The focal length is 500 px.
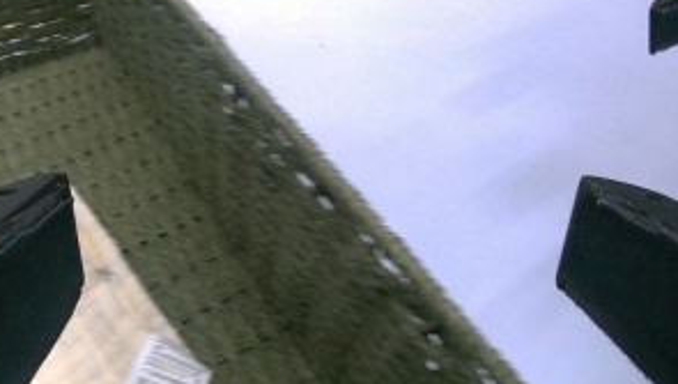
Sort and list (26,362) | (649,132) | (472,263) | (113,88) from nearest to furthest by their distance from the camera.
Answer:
(26,362) < (472,263) < (113,88) < (649,132)

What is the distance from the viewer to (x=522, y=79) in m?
0.39

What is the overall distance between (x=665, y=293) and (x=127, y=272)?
0.21 m

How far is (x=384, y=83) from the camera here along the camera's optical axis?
365 mm

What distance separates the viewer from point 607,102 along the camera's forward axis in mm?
379

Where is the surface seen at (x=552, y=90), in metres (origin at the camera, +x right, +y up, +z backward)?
(0.153, 0.073, -0.380)

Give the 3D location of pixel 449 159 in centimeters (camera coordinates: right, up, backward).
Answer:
(6.9, 2.0, -32.6)

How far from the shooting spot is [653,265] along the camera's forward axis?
0.07m

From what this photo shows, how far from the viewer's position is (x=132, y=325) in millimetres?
202

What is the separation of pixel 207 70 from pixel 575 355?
0.722 ft

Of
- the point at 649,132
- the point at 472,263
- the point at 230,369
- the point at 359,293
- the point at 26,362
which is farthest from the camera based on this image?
the point at 649,132

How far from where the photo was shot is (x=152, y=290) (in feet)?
0.78

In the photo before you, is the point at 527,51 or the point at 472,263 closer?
the point at 472,263

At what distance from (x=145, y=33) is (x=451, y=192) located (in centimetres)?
19.5

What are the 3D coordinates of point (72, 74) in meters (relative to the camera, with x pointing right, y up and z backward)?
(-0.182, 0.080, -0.325)

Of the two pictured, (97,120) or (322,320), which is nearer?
(322,320)

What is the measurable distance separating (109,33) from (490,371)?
0.31 metres

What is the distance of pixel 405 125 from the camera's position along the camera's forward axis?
34.1cm

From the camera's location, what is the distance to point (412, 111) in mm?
350

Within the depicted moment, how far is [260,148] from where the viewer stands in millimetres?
180

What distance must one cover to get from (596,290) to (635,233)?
13 millimetres

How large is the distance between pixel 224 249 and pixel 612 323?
0.20 m

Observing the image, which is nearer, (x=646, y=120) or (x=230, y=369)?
(x=230, y=369)
